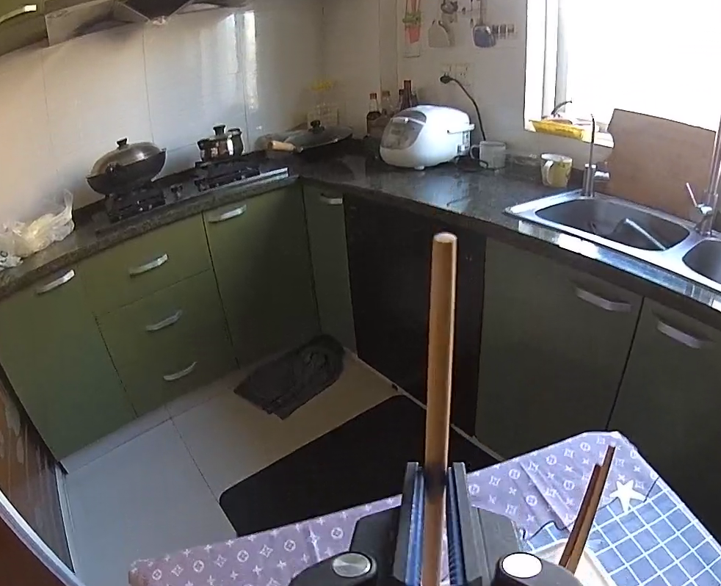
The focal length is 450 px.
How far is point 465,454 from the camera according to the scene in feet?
4.36

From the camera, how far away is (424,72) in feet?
5.63

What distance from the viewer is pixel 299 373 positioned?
1.85 metres

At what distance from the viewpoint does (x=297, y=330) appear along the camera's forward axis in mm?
1936

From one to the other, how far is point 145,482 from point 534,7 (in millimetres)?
2136

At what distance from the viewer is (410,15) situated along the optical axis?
1656 mm

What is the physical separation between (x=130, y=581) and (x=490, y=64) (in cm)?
174.0

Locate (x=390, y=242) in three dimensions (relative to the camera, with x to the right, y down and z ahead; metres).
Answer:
(0.089, -0.152, 1.356)

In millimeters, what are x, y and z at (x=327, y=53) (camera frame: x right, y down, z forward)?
(-204, -1211, 2051)

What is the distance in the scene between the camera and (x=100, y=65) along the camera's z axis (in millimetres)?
1503

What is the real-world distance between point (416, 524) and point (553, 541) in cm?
38.8

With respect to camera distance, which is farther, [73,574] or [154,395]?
[154,395]

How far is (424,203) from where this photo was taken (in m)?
1.16

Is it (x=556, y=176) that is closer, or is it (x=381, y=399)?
(x=556, y=176)

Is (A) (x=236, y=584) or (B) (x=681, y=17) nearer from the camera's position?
(A) (x=236, y=584)

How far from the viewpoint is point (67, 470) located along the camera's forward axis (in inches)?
56.96

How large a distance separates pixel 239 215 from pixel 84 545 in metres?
1.28
